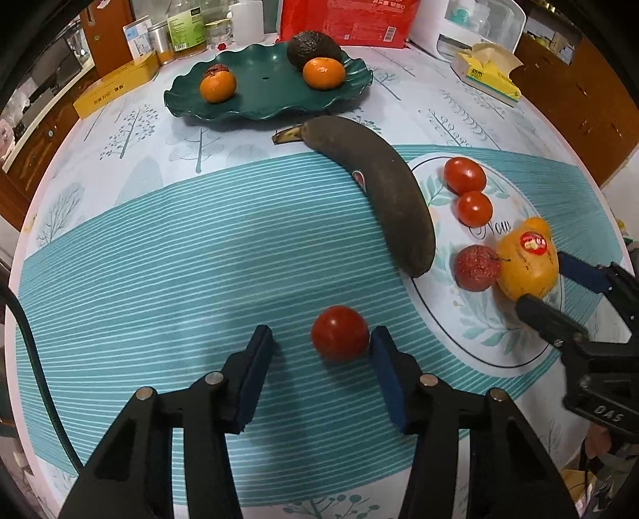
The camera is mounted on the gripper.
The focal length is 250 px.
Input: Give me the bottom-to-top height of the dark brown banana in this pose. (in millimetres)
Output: 31
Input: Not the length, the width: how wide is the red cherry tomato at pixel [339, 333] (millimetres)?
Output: 26
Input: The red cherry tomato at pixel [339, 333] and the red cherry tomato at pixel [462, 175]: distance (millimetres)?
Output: 150
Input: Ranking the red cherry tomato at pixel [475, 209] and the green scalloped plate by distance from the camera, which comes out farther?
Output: green scalloped plate
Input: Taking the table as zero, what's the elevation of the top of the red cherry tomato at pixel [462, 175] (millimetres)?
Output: 29
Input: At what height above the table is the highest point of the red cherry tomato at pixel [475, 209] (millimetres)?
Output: 23
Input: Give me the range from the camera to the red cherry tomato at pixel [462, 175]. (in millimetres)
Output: 154
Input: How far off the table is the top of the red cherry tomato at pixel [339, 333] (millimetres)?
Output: 25
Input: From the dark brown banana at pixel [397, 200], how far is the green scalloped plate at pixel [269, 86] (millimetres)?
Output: 214
